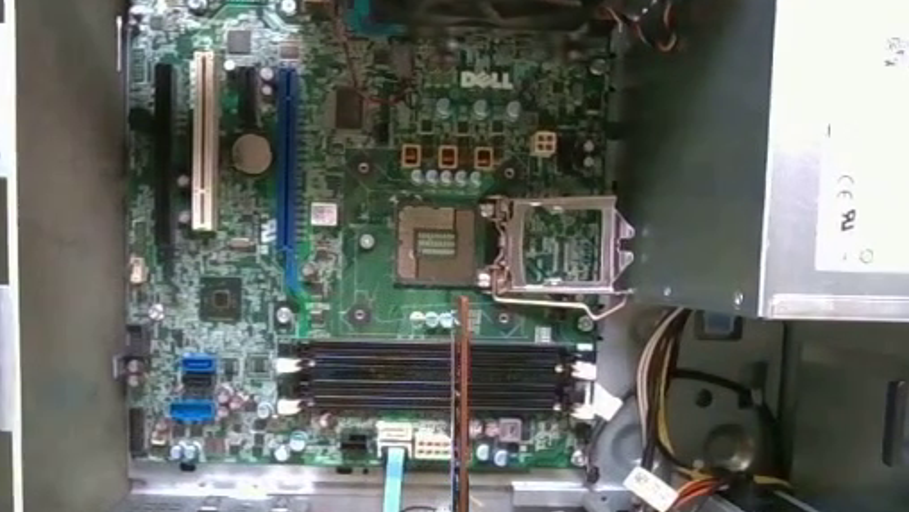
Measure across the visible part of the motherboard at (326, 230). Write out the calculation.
Real span ≈ 24.3 cm
Endpoints: (128, 227), (605, 235)
Span in the image = √((605 - 128)² + (235 - 227)²) = 477 px
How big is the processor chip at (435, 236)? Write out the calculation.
Real span ≈ 3.9 cm
Endpoints: (435, 206), (435, 283)
Span in the image = 283 - 206 = 77 px
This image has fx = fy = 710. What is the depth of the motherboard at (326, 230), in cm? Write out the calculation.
Depth = focal length · real span / span in the image = 710 · 24.3 / 477 = 36.2 cm
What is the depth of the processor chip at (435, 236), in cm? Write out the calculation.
Depth = focal length · real span / span in the image = 710 · 3.9 / 77 = 36.0 cm
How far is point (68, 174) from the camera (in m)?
0.298
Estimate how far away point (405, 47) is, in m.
0.356
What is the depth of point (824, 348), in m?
0.352
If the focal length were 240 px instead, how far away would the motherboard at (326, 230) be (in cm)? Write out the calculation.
Depth = focal length · real span / span in the image = 240 · 24.3 / 477 = 12.2 cm
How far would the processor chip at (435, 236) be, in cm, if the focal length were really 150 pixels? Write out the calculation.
Depth = focal length · real span / span in the image = 150 · 3.9 / 77 = 7.6 cm
